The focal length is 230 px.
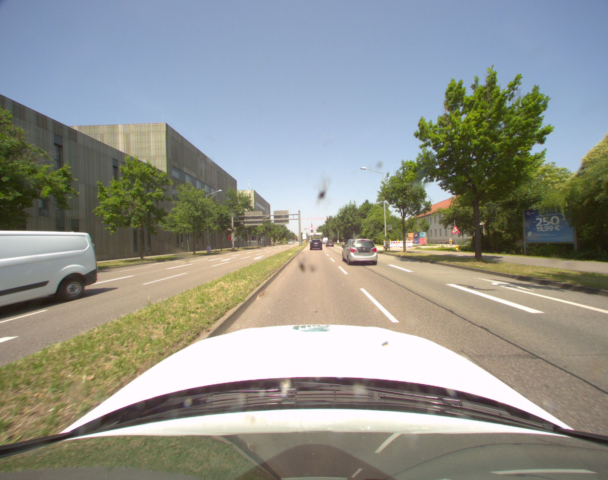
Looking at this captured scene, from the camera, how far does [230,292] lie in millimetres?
5613

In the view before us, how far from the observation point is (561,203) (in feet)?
44.7

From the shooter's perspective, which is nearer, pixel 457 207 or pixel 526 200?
pixel 526 200

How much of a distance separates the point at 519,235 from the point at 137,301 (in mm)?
27890

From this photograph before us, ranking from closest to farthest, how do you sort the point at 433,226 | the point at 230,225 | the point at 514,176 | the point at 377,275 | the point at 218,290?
the point at 218,290 → the point at 377,275 → the point at 514,176 → the point at 230,225 → the point at 433,226

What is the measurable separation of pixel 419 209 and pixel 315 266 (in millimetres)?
13317

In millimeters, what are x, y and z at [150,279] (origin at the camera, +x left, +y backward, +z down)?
(7090, -10193, 1801)

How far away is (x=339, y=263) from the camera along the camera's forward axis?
571 inches

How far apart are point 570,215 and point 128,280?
24.7m

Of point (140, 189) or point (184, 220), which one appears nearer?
point (140, 189)

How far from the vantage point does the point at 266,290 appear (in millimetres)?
6962

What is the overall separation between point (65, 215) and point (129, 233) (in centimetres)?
782

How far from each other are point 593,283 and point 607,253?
35.6 ft

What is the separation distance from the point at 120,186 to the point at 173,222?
9.58 meters

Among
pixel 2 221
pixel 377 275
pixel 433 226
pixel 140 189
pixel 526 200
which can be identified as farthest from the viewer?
pixel 433 226

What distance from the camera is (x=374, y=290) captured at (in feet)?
22.1

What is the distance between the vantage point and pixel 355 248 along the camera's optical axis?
1284 centimetres

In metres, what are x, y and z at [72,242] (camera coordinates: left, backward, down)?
(6.91, -6.67, 0.12)

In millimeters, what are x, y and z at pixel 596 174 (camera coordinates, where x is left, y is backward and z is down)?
(-13895, -10957, -3052)

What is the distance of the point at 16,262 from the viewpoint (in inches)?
209

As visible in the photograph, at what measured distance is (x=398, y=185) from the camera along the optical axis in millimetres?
21012

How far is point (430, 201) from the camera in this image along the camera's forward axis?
832 inches
